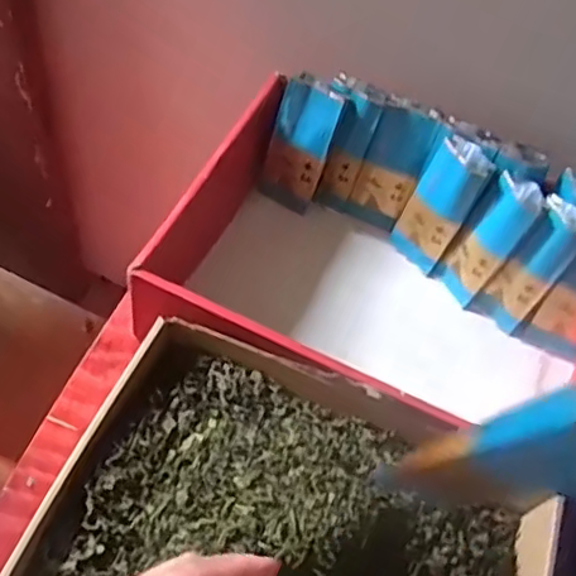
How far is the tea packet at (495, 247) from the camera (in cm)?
65.6
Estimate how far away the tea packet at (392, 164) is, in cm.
68.5
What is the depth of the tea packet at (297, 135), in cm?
68.7
